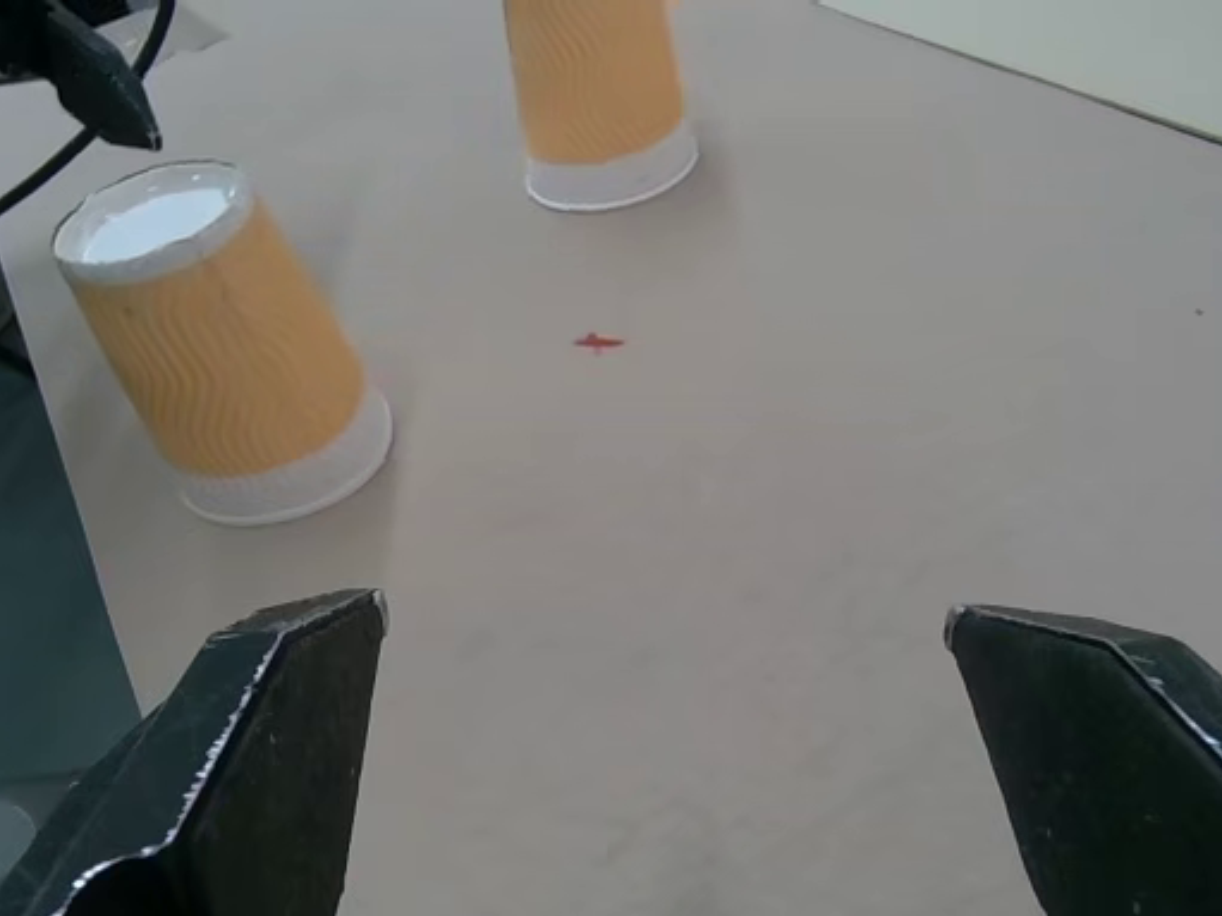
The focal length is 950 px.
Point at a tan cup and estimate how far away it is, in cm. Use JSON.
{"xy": [237, 369], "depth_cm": 25.1}
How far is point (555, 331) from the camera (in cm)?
32.2
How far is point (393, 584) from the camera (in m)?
0.257
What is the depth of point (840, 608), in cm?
22.7
